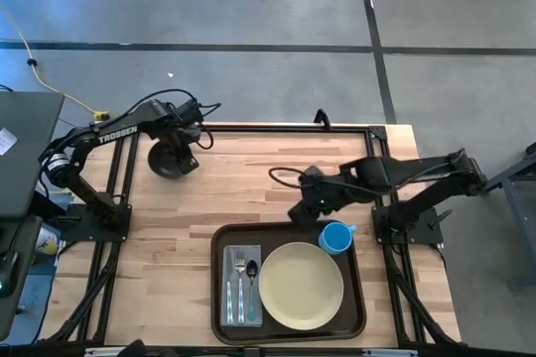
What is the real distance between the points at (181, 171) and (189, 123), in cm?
14.0
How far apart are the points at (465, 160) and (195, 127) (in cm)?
66.8
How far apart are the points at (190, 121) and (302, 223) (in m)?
0.402
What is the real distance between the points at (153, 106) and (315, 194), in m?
0.441
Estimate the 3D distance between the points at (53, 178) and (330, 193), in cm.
58.0
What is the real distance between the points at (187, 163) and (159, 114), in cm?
18.7
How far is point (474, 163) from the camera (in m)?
0.685
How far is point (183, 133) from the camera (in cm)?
90.8
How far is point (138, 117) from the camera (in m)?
0.745
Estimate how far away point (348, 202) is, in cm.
65.8
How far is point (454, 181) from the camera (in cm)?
70.2
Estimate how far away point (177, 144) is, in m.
0.886
